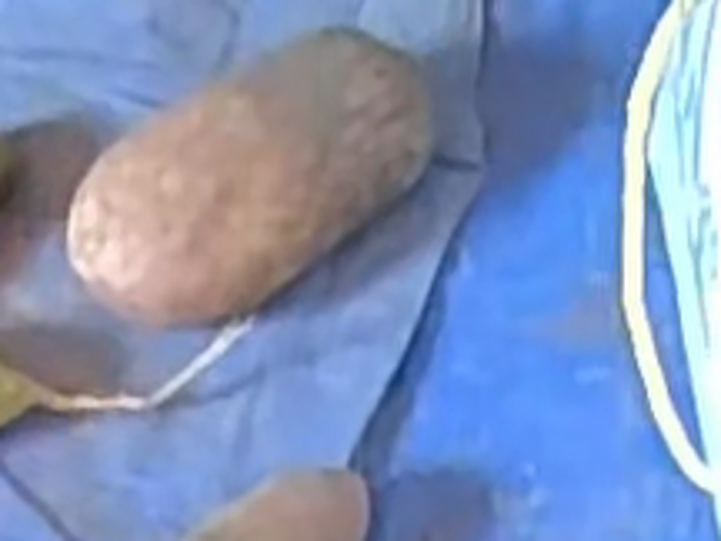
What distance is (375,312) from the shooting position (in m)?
0.796

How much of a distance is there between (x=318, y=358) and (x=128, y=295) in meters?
0.081

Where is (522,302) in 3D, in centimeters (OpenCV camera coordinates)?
(6.2, 1.2, 79.5)

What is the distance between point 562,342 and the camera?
2.579 feet

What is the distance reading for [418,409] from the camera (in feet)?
2.536

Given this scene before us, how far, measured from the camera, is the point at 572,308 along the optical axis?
0.793 metres

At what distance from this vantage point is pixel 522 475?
0.763 meters

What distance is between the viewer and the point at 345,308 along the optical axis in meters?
0.800

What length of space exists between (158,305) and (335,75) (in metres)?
0.107

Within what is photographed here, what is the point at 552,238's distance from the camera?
80.9 centimetres

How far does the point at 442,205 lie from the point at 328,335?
7.1 cm

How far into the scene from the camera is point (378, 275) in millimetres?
805

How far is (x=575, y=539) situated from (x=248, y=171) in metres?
0.180

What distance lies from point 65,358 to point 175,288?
7.2 centimetres

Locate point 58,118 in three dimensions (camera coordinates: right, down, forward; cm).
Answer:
(-12.2, -6.1, 82.8)

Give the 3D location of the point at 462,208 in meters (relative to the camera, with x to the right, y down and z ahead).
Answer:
(0.040, -0.024, 0.812)

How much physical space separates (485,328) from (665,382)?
14.3cm

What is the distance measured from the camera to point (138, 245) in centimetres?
75.2
